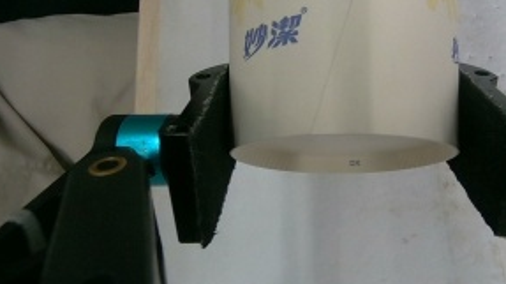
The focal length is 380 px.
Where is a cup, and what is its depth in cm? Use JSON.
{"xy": [341, 34], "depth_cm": 6.9}
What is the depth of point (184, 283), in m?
0.176
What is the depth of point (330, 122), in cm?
6.9
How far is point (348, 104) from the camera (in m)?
0.069
